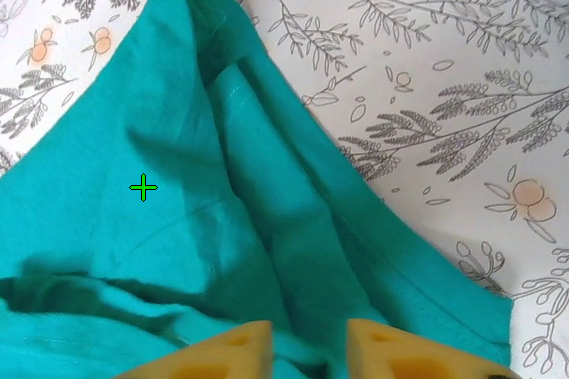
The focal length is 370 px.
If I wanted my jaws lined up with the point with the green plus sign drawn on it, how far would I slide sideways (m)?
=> 0.063m left
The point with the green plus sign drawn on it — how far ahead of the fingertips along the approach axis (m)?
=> 0.061m
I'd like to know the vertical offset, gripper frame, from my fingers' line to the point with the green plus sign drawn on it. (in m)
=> 0.015m up
